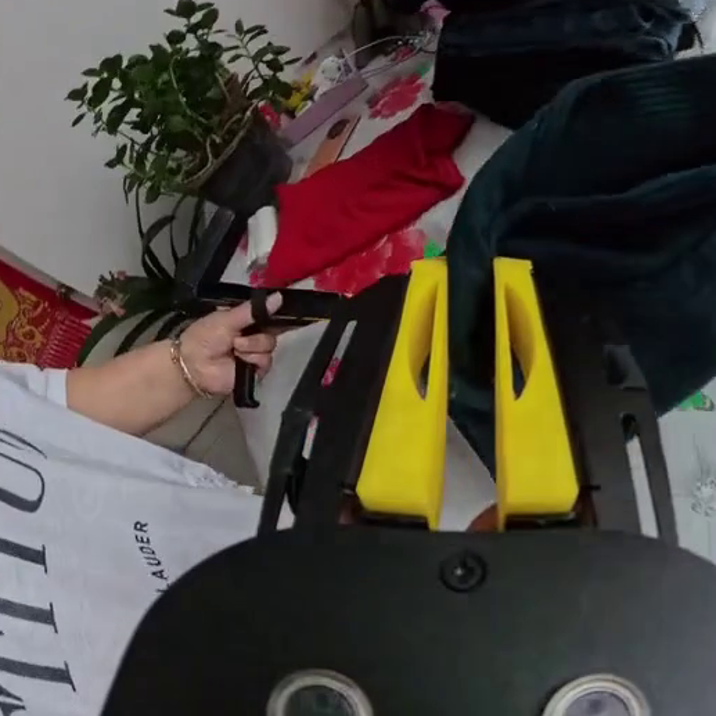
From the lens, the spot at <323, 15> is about 42 inches away.
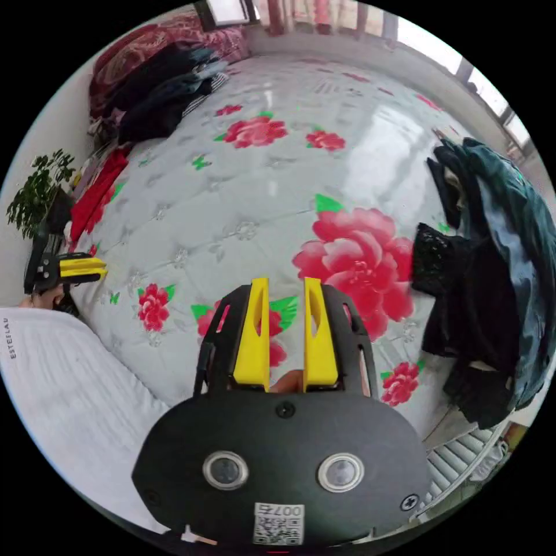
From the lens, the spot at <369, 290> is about 10 inches away.
